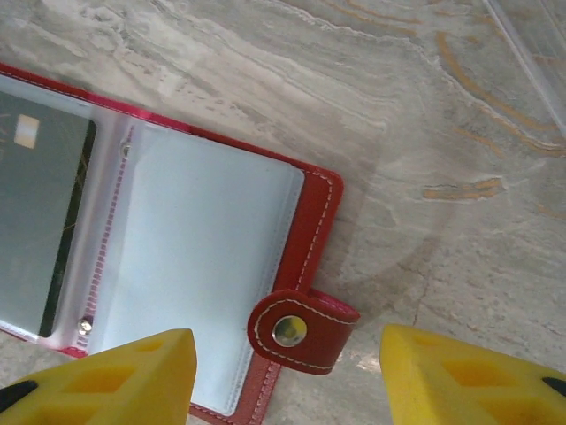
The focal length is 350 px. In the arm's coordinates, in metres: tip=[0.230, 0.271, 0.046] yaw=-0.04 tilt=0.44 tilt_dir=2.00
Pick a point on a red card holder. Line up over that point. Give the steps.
Red card holder: at (299, 327)
Going straight down, the gripper lands at: (290, 337)
Error right in the image ≈ 0.003 m
Error up in the image ≈ 0.002 m
Image right, in the arm's axes = (cos(yaw), sin(yaw)) = (cos(-0.04), sin(-0.04)) = (0.999, -0.040)
Image up, in the arm's axes = (-sin(yaw), cos(yaw)) = (0.040, 0.999)
Move = error right × image right + error up × image up = 0.003 × (0.999, -0.040) + 0.002 × (0.040, 0.999) = (0.003, 0.002) m
New position = tip + move = (0.230, 0.271) + (0.003, 0.002) = (0.233, 0.273) m
Distance to move = √(0.003² + 0.002²) = 0.004 m
Lined up before the move (within 0.02 m)? 0.004 < 0.02, so yes
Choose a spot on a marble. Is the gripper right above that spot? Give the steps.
Marble: at (408, 96)
Going straight down, the gripper lands at: (290, 337)
Error right in the image ≈ 0.035 m
Error up in the image ≈ 0.070 m
Image right, in the arm's axes = (cos(yaw), sin(yaw)) = (cos(-0.04), sin(-0.04)) = (0.999, -0.040)
Image up, in the arm's axes = (-sin(yaw), cos(yaw)) = (0.040, 0.999)
Move = error right × image right + error up × image up = 0.035 × (0.999, -0.040) + 0.070 × (0.040, 0.999) = (0.038, 0.069) m
New position = tip + move = (0.230, 0.271) + (0.038, 0.069) = (0.268, 0.340) m
Distance to move = √(0.038² + 0.069²) = 0.079 m
Lined up (within 0.02 m)? 0.079 ≥ 0.02, so no
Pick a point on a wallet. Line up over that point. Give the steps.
Wallet: at (150, 223)
Going straight down, the gripper lands at: (290, 337)
Error right in the image ≈ -0.058 m
Error up in the image ≈ 0.030 m
Image right, in the arm's axes = (cos(yaw), sin(yaw)) = (cos(-0.04), sin(-0.04)) = (0.999, -0.040)
Image up, in the arm's axes = (-sin(yaw), cos(yaw)) = (0.040, 0.999)
Move = error right × image right + error up × image up = -0.058 × (0.999, -0.040) + 0.030 × (0.040, 0.999) = (-0.057, 0.032) m
New position = tip + move = (0.230, 0.271) + (-0.057, 0.032) = (0.173, 0.303) m
Distance to move = √((-0.057)² + 0.032²) = 0.065 m
Lined up before the move (within 0.02 m)? 0.065 ≥ 0.02, so no
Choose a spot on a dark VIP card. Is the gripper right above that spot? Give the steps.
Dark VIP card: at (46, 142)
Going straight down, the gripper lands at: (290, 337)
Error right in the image ≈ -0.094 m
Error up in the image ≈ 0.061 m
Image right, in the arm's axes = (cos(yaw), sin(yaw)) = (cos(-0.04), sin(-0.04)) = (0.999, -0.040)
Image up, in the arm's axes = (-sin(yaw), cos(yaw)) = (0.040, 0.999)
Move = error right × image right + error up × image up = -0.094 × (0.999, -0.040) + 0.061 × (0.040, 0.999) = (-0.091, 0.065) m
New position = tip + move = (0.230, 0.271) + (-0.091, 0.065) = (0.139, 0.336) m
Distance to move = √((-0.091)² + 0.065²) = 0.112 m
Lined up (within 0.02 m)? 0.112 ≥ 0.02, so no
